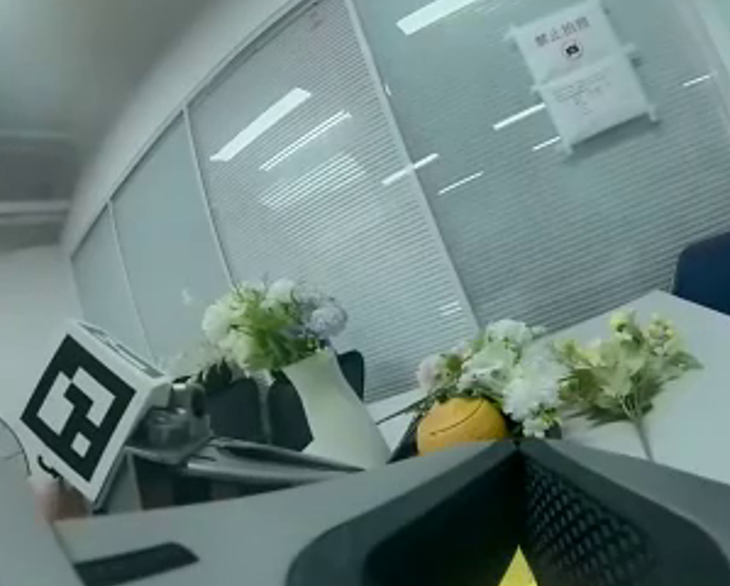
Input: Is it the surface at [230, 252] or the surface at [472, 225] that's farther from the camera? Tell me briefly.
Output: Looks like the surface at [230, 252].
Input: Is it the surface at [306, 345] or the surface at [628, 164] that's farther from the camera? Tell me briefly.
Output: Looks like the surface at [628, 164].
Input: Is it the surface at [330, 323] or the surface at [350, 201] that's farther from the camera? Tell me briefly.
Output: Looks like the surface at [350, 201].
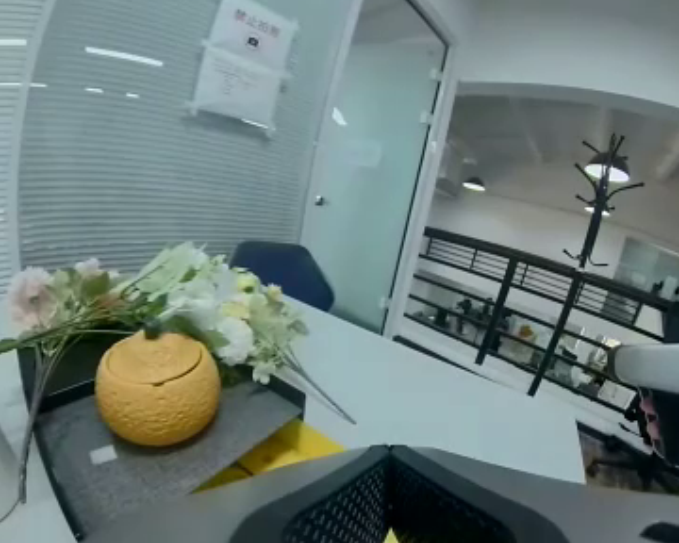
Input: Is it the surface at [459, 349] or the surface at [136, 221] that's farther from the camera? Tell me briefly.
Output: Looks like the surface at [459, 349].
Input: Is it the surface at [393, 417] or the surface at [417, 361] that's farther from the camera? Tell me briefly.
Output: Looks like the surface at [417, 361].
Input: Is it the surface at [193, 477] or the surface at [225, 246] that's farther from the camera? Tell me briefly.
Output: Looks like the surface at [225, 246].
